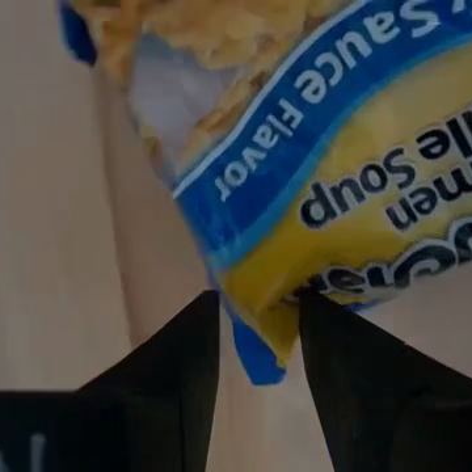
Q1. how much left or right till im lined up with the yellow-and-blue noodle packet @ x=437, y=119
A rough figure will do. Say it as you would aloud.
A1. three centimetres to the right

